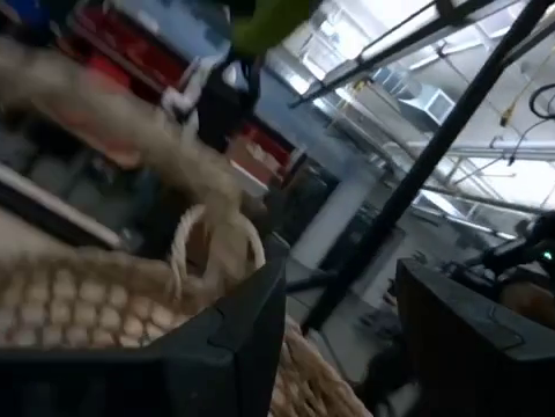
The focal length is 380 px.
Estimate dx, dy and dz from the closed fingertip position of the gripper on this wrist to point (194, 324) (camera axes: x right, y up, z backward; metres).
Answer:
(-0.035, -0.001, 0.040)

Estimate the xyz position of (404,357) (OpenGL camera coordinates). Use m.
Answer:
(0.302, -0.354, -0.861)

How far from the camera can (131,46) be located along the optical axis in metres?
4.456

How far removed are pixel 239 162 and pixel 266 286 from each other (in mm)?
3068

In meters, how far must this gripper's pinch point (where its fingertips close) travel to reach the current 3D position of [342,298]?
0.734

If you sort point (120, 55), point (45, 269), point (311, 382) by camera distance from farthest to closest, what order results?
point (120, 55), point (45, 269), point (311, 382)

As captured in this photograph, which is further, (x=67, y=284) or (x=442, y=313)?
(x=67, y=284)

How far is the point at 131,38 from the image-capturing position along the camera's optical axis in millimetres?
4465

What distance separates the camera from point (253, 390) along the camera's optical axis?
0.229ft

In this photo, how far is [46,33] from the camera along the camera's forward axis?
4314mm

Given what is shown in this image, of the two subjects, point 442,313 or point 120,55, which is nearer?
point 442,313

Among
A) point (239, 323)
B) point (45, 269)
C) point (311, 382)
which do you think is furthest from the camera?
point (45, 269)

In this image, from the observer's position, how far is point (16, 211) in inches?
27.80

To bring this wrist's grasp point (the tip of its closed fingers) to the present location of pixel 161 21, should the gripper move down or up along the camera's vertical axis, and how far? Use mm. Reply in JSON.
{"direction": "up", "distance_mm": 2252}

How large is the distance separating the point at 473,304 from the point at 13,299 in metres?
0.365

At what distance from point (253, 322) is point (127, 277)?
31.8cm

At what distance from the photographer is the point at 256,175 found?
3.095m

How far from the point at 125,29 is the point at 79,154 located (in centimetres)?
259.4

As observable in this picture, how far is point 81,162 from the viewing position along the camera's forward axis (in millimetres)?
2530

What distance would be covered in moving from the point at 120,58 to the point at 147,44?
344mm

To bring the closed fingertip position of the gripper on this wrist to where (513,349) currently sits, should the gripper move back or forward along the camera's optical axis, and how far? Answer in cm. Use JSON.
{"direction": "back", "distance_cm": 5.4}

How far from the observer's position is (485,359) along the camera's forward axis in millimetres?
59

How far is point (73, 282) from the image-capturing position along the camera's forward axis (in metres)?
0.347

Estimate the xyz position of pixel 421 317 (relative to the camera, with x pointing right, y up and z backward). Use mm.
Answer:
(33, -25, -84)

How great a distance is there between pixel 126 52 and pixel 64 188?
2521 mm

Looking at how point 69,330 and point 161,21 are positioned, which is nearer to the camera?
point 69,330

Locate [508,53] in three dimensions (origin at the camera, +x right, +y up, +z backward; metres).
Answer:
(0.521, 0.349, -0.797)
